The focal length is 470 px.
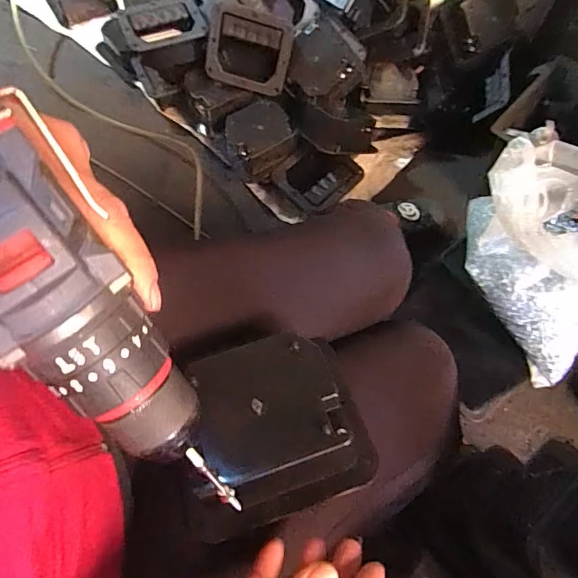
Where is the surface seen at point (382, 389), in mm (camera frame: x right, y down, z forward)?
(81, 87, 398)

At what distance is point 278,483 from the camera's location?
1.133 ft

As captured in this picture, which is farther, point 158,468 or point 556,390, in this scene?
point 556,390

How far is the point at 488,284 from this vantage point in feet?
1.770

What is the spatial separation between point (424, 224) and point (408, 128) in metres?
0.228

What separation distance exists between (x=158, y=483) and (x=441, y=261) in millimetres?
472

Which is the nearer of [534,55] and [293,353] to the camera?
[293,353]

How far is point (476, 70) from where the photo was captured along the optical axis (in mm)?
971

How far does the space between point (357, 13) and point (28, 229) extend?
900 millimetres

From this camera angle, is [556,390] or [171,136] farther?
[171,136]

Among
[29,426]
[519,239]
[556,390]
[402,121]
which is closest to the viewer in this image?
[29,426]

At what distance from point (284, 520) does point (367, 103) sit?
0.822m

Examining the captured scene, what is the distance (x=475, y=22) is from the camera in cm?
96.1

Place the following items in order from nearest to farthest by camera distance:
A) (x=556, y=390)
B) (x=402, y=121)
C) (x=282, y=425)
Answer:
1. (x=282, y=425)
2. (x=556, y=390)
3. (x=402, y=121)

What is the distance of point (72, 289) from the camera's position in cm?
16.4

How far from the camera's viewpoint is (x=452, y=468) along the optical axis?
662 millimetres

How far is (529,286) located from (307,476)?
13.46 inches

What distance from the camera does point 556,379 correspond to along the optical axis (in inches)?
22.53

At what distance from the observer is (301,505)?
338mm

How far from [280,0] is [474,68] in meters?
0.425

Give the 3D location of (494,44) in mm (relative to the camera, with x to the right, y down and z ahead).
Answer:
(426, -505, 963)

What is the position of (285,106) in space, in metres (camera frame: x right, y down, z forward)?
(-0.006, -0.349, 0.903)

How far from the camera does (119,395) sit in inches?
7.26
